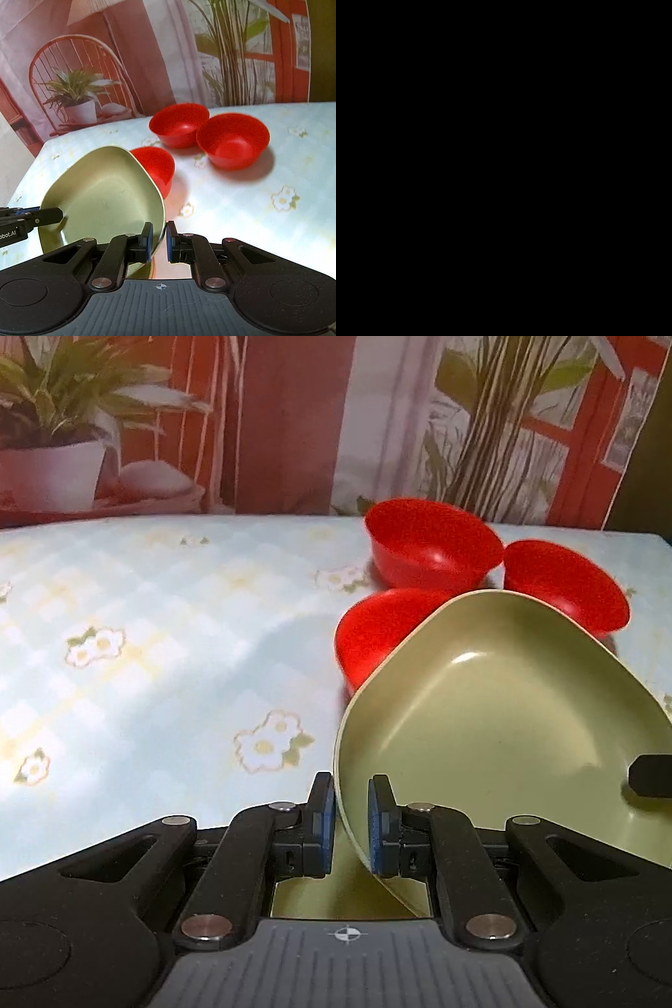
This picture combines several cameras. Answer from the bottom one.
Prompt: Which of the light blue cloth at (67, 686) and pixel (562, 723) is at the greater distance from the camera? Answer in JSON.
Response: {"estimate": "light blue cloth at (67, 686)"}

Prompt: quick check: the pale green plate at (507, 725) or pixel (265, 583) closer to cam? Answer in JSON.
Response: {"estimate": "pale green plate at (507, 725)"}

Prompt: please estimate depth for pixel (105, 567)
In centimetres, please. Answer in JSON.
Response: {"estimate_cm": 36.3}

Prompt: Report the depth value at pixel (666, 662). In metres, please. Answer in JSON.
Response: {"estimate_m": 0.363}

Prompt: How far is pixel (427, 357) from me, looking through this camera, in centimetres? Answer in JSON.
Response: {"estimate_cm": 40.5}

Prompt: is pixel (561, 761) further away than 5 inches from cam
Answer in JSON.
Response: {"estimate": true}

